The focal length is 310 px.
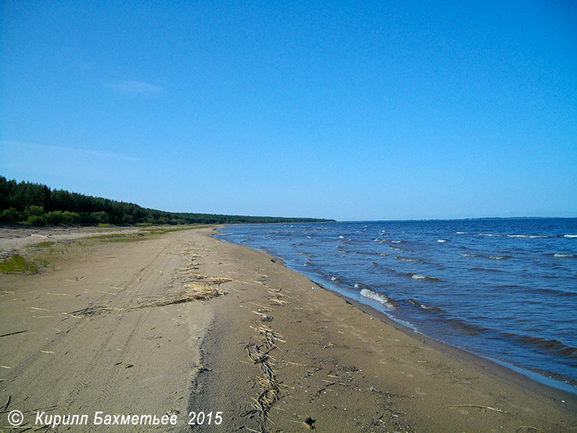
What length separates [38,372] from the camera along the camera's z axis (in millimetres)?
3994

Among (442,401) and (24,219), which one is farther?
(24,219)

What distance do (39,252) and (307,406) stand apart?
18.8m

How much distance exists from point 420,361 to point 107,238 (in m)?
30.9

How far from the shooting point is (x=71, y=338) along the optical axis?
16.8 ft

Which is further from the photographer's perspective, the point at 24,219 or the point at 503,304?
the point at 24,219

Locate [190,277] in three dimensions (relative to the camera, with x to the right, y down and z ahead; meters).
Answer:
(-3.52, 2.18, 11.00)

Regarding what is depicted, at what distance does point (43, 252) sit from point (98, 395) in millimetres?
17060

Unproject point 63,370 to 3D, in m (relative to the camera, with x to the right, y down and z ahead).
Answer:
(-2.97, 2.03, 4.05)

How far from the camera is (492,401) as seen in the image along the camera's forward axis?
4031mm

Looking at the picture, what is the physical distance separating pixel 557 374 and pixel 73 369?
7.43 metres

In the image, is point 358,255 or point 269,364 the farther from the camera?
point 358,255

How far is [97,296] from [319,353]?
606 cm

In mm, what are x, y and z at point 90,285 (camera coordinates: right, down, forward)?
(-5882, 2046, 9141)

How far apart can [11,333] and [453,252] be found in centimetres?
2536

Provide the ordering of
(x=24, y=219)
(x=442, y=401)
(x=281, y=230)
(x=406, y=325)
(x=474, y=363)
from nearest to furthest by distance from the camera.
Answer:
(x=442, y=401) < (x=474, y=363) < (x=406, y=325) < (x=24, y=219) < (x=281, y=230)

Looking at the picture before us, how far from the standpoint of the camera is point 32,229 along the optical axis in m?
30.7

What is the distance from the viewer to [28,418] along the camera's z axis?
10.2 ft

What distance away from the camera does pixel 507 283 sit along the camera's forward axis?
12398mm

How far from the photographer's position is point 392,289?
39.0 feet

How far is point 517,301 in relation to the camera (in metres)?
9.73

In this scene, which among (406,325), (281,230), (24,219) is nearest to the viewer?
(406,325)

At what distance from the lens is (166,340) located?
520cm
